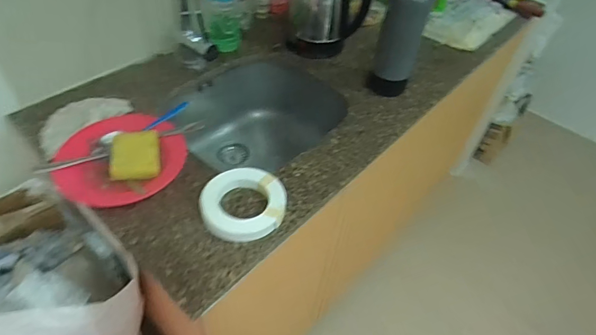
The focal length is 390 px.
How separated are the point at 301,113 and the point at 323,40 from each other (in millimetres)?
213

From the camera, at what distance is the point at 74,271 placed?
0.763m

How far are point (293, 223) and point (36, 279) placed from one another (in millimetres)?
475

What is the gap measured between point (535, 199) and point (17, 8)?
78.72 inches

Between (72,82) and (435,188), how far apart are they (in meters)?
1.712

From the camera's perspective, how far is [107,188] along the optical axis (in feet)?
2.156

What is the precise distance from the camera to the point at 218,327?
128.2cm

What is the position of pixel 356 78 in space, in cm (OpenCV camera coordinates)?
(13.9, -21.2, 93.4)

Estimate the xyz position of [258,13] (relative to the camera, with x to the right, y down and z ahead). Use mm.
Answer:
(-108, -416, 1059)

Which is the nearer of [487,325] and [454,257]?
[487,325]

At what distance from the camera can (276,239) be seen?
2.102 feet

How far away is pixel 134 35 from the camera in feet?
2.864

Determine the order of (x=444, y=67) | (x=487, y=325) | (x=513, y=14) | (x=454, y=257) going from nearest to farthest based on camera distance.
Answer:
(x=444, y=67) < (x=513, y=14) < (x=487, y=325) < (x=454, y=257)

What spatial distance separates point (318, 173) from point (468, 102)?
128.7cm

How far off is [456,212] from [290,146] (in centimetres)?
131.9

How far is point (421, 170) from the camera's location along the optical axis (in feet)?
6.712

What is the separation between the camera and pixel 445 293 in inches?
66.97

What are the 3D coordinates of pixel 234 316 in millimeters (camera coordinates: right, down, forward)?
(-213, 496, 1310)

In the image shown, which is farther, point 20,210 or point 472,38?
point 472,38

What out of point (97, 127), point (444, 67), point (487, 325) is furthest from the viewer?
point (487, 325)

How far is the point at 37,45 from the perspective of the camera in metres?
0.766

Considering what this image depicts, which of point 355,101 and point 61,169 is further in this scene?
point 355,101

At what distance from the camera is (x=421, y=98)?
0.925 m
